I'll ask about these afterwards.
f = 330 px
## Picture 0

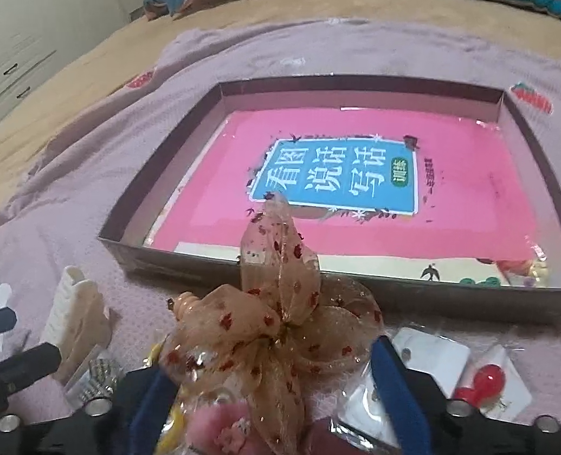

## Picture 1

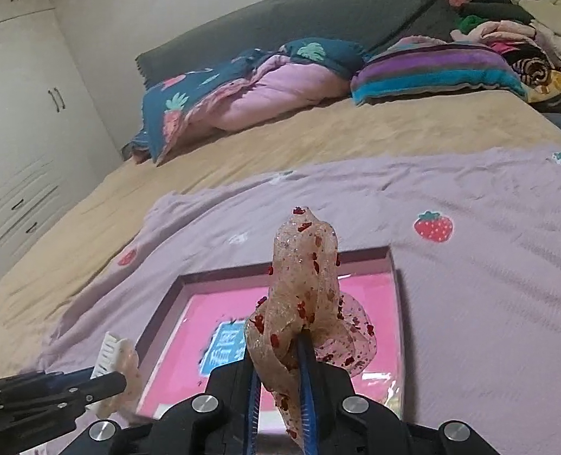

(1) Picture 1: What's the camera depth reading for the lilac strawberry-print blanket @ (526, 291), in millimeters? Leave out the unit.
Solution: 284
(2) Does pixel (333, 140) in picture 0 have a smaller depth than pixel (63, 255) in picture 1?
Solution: Yes.
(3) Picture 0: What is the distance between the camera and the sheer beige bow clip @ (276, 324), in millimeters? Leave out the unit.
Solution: 121
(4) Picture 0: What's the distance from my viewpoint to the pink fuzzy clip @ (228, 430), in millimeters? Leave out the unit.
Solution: 122
